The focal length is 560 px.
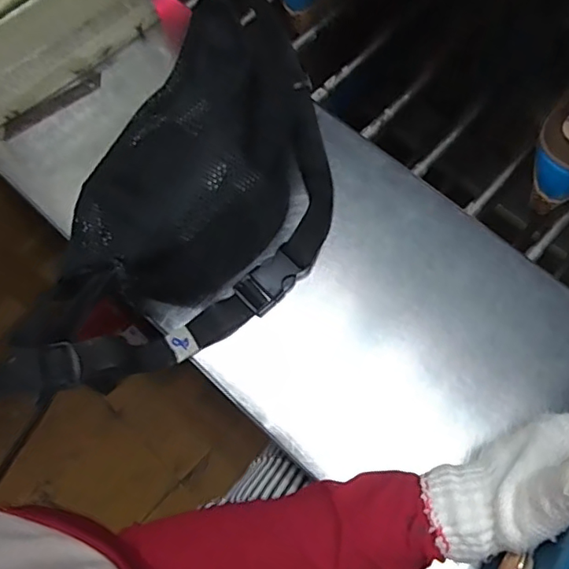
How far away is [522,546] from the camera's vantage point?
29.1cm

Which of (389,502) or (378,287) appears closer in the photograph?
(389,502)

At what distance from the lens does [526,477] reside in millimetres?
293

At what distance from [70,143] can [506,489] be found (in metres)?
0.491

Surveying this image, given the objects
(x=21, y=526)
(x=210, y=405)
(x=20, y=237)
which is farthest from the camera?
(x=210, y=405)

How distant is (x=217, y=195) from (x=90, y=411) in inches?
39.92

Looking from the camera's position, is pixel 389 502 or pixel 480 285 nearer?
pixel 389 502

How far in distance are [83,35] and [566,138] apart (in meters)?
0.429

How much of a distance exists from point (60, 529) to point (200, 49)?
35.0 cm

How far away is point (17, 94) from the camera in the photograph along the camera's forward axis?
0.524 metres

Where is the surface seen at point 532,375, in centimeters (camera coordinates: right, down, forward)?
(18.4, 6.8, 39.6)

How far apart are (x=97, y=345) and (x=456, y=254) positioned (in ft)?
0.902

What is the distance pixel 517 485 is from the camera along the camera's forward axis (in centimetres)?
29.3

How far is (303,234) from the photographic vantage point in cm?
43.7

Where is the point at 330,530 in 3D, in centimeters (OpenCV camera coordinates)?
(2.8, 14.4, 31.9)

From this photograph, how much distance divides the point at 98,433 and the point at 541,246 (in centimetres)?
104.6

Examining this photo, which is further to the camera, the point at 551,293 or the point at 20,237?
the point at 20,237

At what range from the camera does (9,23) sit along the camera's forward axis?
479 mm

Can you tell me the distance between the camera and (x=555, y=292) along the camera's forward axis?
419 mm

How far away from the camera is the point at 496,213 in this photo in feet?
2.880

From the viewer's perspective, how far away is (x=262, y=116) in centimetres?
41.8

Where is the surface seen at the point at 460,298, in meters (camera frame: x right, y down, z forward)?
(0.138, 0.012, 0.421)

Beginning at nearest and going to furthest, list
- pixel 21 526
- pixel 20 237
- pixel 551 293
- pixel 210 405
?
pixel 21 526 → pixel 551 293 → pixel 20 237 → pixel 210 405
